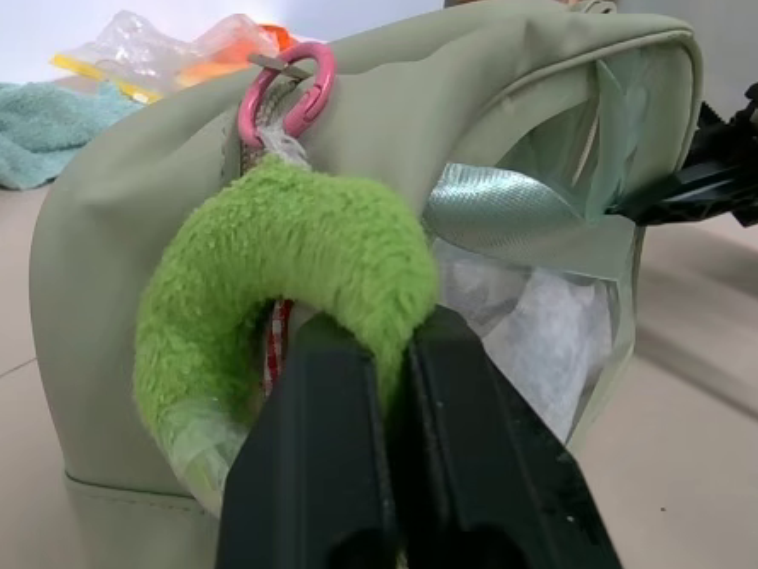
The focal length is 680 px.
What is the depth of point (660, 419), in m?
0.28
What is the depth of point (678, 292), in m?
0.37
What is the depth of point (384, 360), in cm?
7.6
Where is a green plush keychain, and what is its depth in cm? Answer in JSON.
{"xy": [334, 244], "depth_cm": 8.4}
